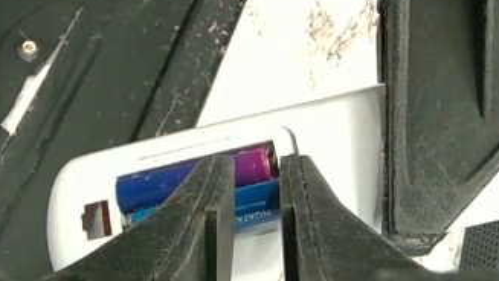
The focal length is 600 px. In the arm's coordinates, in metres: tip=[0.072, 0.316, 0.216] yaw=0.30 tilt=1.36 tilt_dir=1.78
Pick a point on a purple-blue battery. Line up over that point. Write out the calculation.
Purple-blue battery: pixel (141, 190)
Spot straight below the gripper: (247, 178)
Gap right in the picture ≈ -0.025 m
Gap up in the picture ≈ -0.002 m
Picture right, in the arm's axes = (cos(yaw), sin(yaw)) = (cos(0.30), sin(0.30)) = (0.955, 0.296)
Picture up, in the arm's axes = (-sin(yaw), cos(yaw)) = (-0.296, 0.955)
Move = gap right · picture right + gap up · picture up = -0.025 · (0.955, 0.296) + (-0.002) · (-0.296, 0.955) = (-0.023, -0.009) m
New position = tip + move = (0.072, 0.316) + (-0.023, -0.009) = (0.049, 0.307) m
Distance to move = √((-0.023)² + (-0.009)²) = 0.025 m
Lined up before the move (within 0.02 m)? 0.025 ≥ 0.02, so no
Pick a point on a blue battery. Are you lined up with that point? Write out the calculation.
Blue battery: pixel (255, 202)
Spot straight below the gripper: (247, 178)
Gap right in the picture ≈ 0.004 m
Gap up in the picture ≈ -0.005 m
Picture right, in the arm's axes = (cos(yaw), sin(yaw)) = (cos(0.30), sin(0.30)) = (0.955, 0.296)
Picture up, in the arm's axes = (-sin(yaw), cos(yaw)) = (-0.296, 0.955)
Move = gap right · picture right + gap up · picture up = 0.004 · (0.955, 0.296) + (-0.005) · (-0.296, 0.955) = (0.005, -0.004) m
New position = tip + move = (0.072, 0.316) + (0.005, -0.004) = (0.077, 0.312) m
Distance to move = √(0.005² + (-0.004)²) = 0.006 m
Lined up (within 0.02 m)? 0.006 < 0.02, so yes
